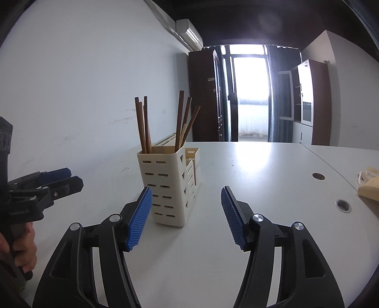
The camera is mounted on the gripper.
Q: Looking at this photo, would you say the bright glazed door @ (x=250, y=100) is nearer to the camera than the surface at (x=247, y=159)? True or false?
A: false
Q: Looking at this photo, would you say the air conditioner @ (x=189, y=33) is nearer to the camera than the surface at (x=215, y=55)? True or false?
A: true
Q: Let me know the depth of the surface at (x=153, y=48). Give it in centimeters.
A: Roughly 110 cm.
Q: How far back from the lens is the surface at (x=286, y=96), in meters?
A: I'd say 2.21 m.
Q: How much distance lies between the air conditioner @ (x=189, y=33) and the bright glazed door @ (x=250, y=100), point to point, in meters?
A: Looks like 1.89 m.
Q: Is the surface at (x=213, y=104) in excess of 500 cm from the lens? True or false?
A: false
